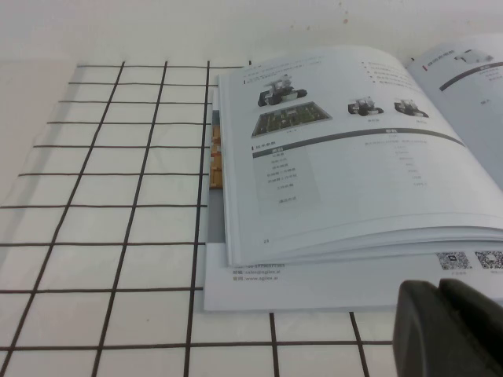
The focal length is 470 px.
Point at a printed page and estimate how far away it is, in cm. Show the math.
Position in the image: (339, 152)
Edge pixels: (224, 164), (455, 133)
Size in the image = sqrt((455 - 224)^2 + (164 - 133)^2) = 233 px
Real size: about 20.9 cm
Distance = focal length * real size / size in the image = 470 * 20.9 / 233 = 42.2 cm
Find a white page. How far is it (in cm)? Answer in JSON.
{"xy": [355, 284], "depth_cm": 32.1}
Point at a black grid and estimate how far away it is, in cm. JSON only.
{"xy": [275, 343], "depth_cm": 28.7}
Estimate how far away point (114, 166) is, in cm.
42.5
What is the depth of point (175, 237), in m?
0.356
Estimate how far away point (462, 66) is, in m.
0.518
